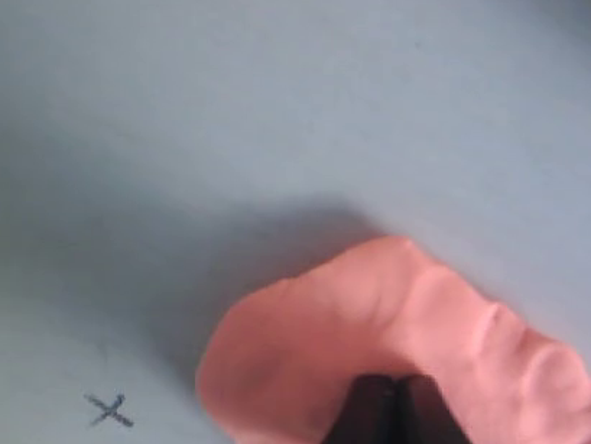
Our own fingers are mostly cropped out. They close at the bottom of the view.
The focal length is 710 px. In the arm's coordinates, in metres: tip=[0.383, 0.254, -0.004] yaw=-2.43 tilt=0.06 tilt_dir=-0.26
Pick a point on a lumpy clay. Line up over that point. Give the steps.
Lumpy clay: at (509, 375)
Spot straight below the gripper: (399, 370)
Offset right in the picture ≈ 0.020 m
Offset up in the picture ≈ 0.005 m
Picture right, in the arm's axes = (cos(yaw), sin(yaw)) = (cos(-2.43), sin(-2.43)) = (-0.757, -0.653)
Picture up, in the arm's axes = (-sin(yaw), cos(yaw)) = (0.653, -0.757)
Move = offset right × picture right + offset up × picture up = 0.020 × (-0.757, -0.653) + 0.005 × (0.653, -0.757) = (-0.012, -0.017) m
New position = tip + move = (0.383, 0.254) + (-0.012, -0.017) = (0.371, 0.237) m
Length of the move = √((-0.012)² + (-0.017)²) = 0.021 m
Lined up already (within 0.02 m)? 0.021 ≥ 0.02, so no
